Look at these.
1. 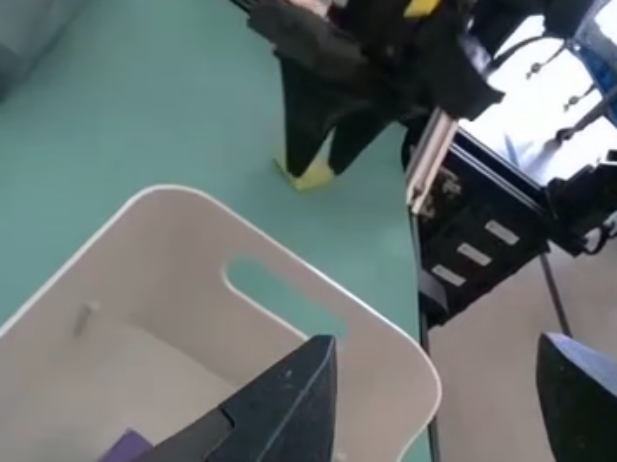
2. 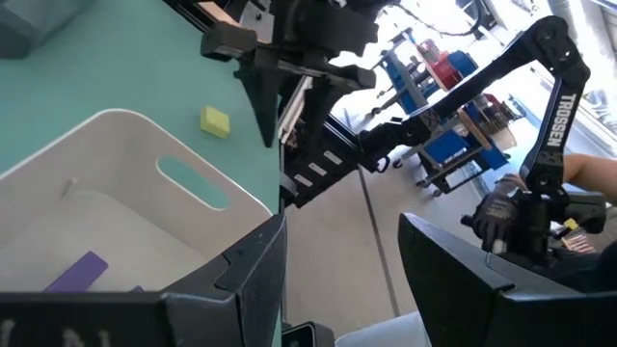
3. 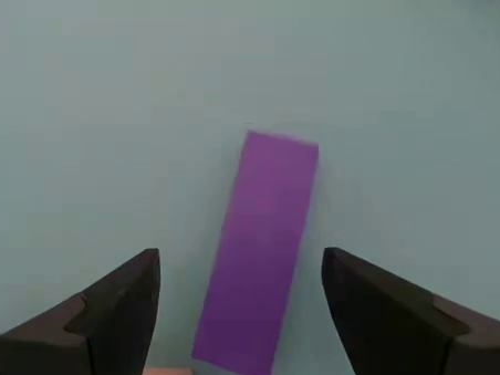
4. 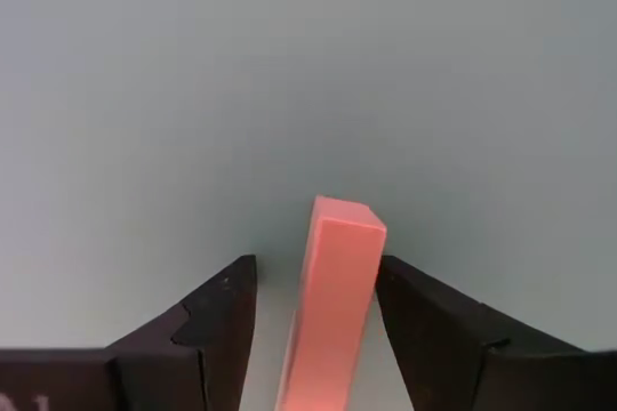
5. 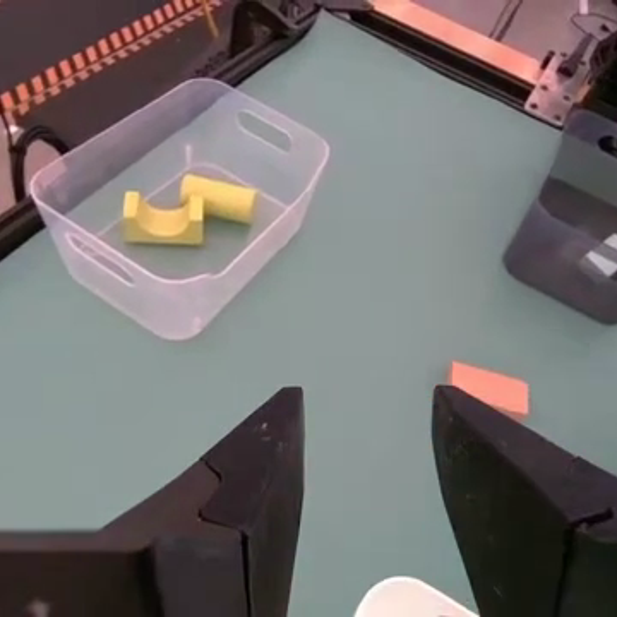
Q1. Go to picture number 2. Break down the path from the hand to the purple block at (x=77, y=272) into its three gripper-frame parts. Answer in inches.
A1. Left: 5.6 in; down: 2.1 in; forward: 1.9 in.

